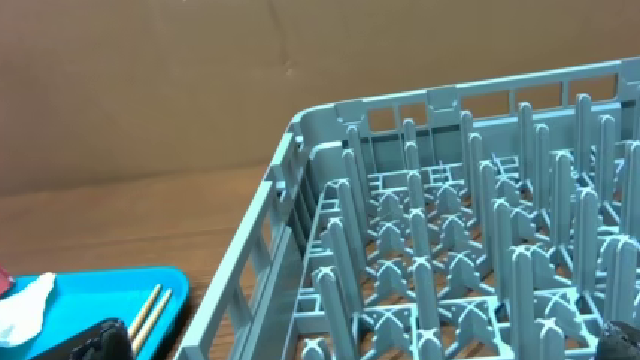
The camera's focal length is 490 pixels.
Q: Is the separation between pixel [182, 15] and the camera under 43 cm? Yes or no?
A: no
Q: How much further from the lens than pixel [320, 308] is pixel [390, 48], in cm? Number only.
A: 21.2
Q: Camera-to-pixel [469, 245] range, in cm? Number only.
A: 38.8
Q: Please tell me the depth of pixel [133, 260] as seen from the camera. Use cm. Number only.
A: 51.4
Q: Estimate the camera's range to pixel [151, 70]. Use cm. Number only.
A: 63.5
Q: Please tell me the depth of pixel [211, 108] as seen from the camera. Use cm. Number only.
A: 64.7
